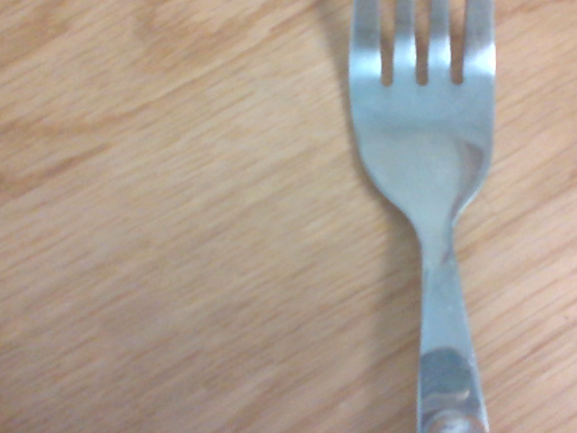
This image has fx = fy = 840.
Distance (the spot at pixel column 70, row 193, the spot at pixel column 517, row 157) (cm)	8
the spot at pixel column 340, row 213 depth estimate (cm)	16
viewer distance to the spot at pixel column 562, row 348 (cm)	15
